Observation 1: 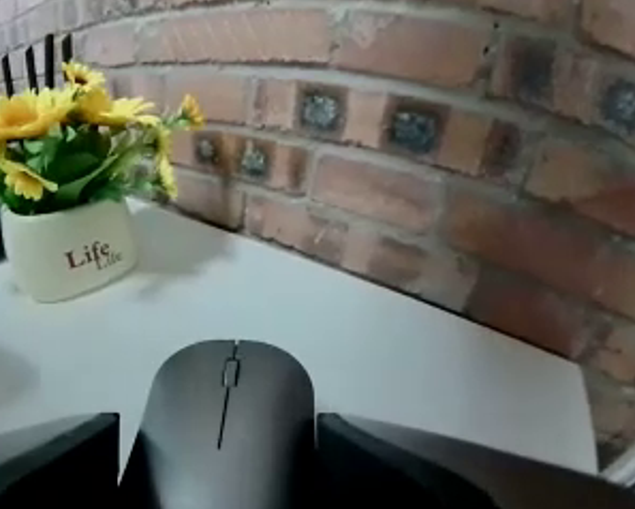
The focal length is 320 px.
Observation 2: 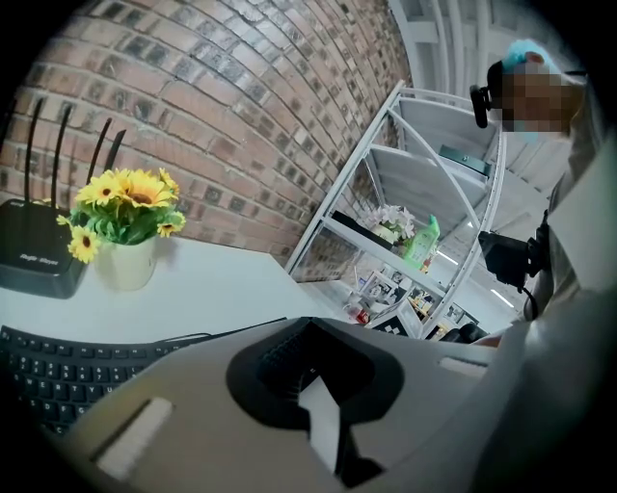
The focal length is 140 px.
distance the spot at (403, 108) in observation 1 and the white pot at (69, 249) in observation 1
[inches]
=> around 11 in
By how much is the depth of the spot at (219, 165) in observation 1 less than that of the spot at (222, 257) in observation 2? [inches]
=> 2 in
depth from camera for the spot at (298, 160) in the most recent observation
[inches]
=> around 19 in
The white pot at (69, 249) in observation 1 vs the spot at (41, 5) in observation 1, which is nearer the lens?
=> the white pot at (69, 249) in observation 1
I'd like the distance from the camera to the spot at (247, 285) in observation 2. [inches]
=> around 14 in
